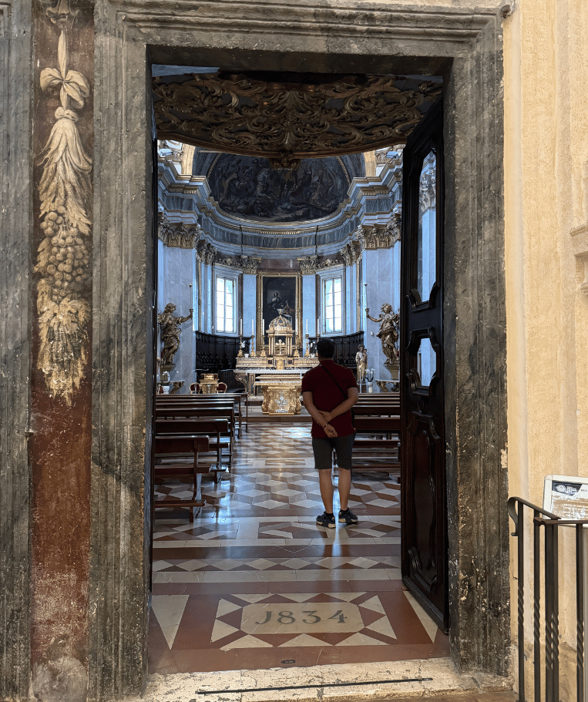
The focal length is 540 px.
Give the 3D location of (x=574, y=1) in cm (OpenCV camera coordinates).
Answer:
(123, -154, 235)

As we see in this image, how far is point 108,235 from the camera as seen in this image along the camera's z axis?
2.34 metres

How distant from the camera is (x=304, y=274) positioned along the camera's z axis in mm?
23298

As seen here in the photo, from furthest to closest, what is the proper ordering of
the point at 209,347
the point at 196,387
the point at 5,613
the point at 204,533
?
the point at 209,347
the point at 196,387
the point at 204,533
the point at 5,613

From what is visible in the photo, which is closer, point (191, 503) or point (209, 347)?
point (191, 503)

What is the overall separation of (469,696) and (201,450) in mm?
3187

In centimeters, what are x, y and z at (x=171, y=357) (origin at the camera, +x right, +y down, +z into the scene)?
(-362, 18, 1580)

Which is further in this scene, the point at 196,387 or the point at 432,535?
the point at 196,387

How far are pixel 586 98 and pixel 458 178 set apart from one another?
2.03 feet

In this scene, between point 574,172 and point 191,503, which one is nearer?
point 574,172

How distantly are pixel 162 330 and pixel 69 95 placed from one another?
518 inches

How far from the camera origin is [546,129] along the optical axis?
246 centimetres

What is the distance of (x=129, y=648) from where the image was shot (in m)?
2.29

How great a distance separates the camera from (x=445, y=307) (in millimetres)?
2634

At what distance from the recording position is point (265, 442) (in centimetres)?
942

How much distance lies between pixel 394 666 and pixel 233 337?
66.6 feet

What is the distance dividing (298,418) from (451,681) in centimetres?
1073

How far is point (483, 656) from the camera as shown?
2.40 metres

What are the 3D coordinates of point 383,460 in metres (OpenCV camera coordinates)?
(1.22, 1.50, 7.35)

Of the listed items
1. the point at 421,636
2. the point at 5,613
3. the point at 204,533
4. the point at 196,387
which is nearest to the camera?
the point at 5,613

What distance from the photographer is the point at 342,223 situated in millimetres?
21610

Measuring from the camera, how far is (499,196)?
2.46 meters

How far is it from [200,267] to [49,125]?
18143mm
